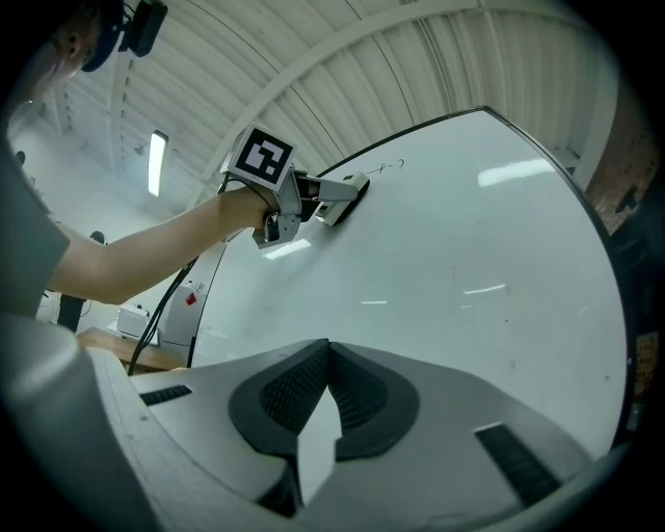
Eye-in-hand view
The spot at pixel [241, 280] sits 38.1 centimeters from the camera.
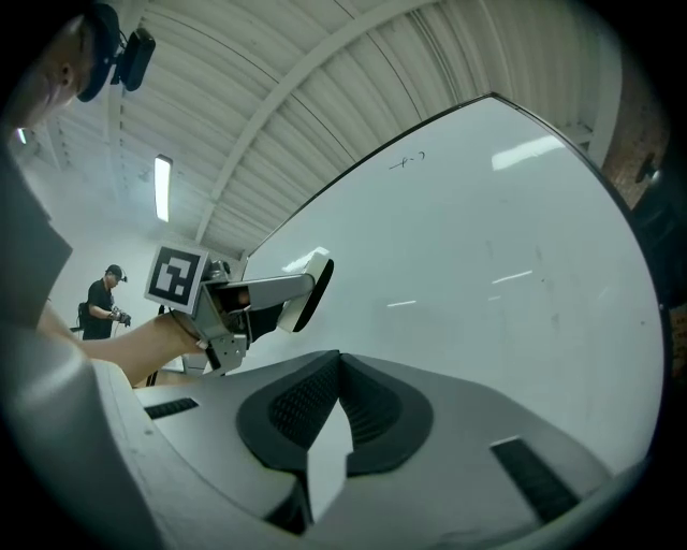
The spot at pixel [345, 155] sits 123.3 centimeters from the camera.
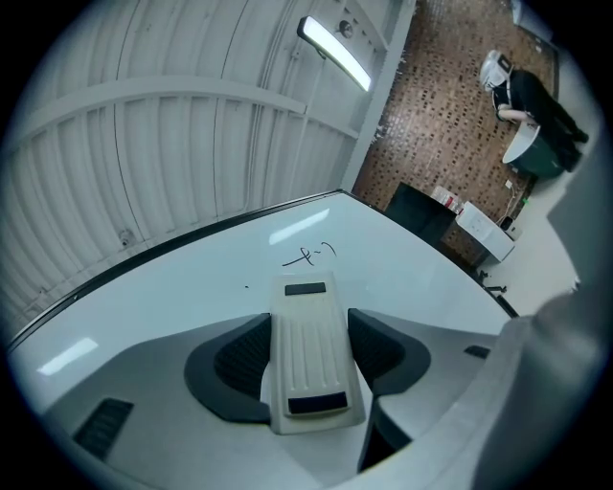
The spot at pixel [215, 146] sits 84.0 centimeters from the camera.
